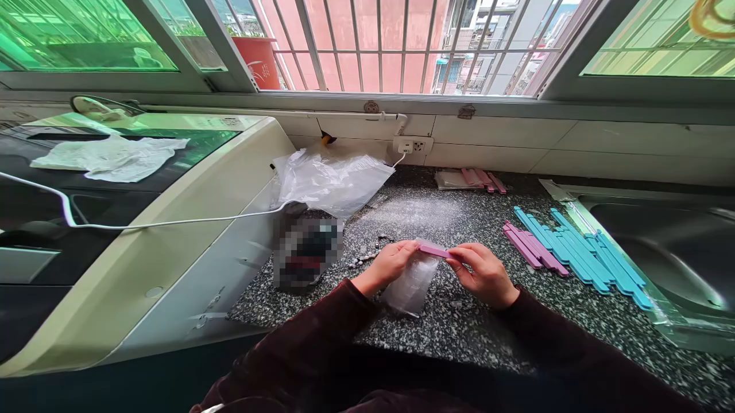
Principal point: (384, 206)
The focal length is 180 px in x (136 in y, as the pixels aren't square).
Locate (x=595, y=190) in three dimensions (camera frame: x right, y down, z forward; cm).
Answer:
(58.9, -5.9, 50.5)

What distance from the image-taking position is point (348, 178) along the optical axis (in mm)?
459

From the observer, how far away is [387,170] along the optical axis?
1.549 ft

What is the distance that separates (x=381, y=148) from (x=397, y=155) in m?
0.06

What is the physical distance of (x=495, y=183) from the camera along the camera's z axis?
0.52 metres

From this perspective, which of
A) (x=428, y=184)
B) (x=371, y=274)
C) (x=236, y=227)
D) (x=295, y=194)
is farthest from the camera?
(x=428, y=184)

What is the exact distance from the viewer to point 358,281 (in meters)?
0.27

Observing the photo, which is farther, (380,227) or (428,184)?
(428,184)

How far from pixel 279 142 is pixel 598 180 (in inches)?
36.73

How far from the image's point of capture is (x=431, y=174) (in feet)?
1.90

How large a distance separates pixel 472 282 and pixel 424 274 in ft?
0.22

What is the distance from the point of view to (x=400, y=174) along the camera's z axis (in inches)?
22.95

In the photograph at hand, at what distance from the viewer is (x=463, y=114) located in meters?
0.45

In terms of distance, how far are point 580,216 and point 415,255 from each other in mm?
458

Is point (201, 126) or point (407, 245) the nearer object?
point (407, 245)

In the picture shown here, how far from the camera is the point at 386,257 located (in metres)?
0.27

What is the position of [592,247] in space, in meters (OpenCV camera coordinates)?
(0.427, 0.112, 0.371)

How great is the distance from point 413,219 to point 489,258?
0.21 m

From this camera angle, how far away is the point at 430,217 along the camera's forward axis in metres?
0.45

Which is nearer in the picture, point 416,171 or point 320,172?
point 320,172

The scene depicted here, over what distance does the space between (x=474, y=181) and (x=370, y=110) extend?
38.3cm

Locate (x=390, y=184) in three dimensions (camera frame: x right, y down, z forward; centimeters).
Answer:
(1.7, -9.0, 54.9)

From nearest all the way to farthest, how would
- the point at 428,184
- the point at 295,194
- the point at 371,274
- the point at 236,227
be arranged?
1. the point at 371,274
2. the point at 236,227
3. the point at 295,194
4. the point at 428,184
